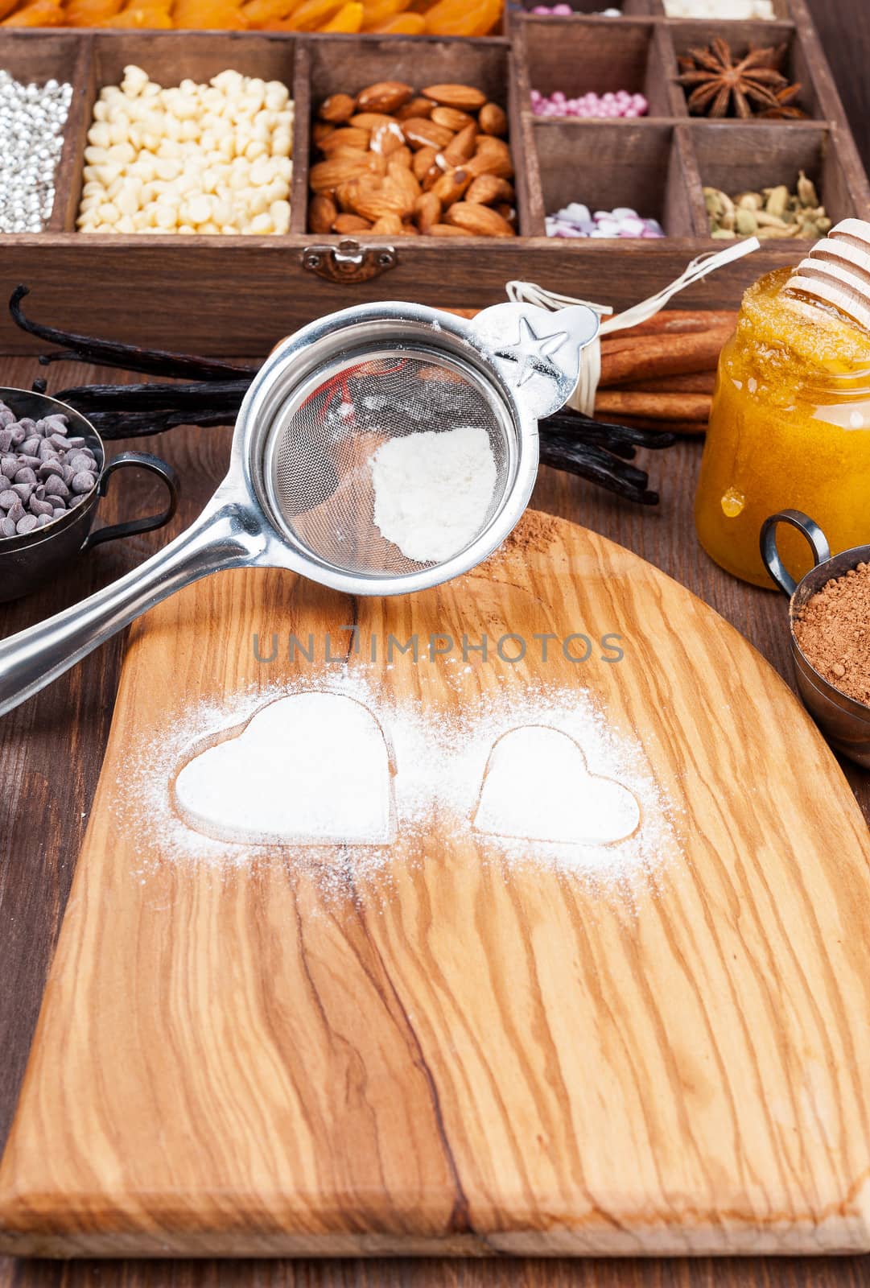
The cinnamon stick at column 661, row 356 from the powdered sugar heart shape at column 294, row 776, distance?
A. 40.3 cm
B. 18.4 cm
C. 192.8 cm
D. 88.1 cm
B
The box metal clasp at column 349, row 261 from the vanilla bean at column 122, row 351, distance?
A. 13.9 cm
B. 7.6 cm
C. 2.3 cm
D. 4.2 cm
B
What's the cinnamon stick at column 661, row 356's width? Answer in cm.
1.2 cm.
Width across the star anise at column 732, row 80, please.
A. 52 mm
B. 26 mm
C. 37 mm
B
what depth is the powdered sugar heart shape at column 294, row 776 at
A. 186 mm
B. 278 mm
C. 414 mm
C
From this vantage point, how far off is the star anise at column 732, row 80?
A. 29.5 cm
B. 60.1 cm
B
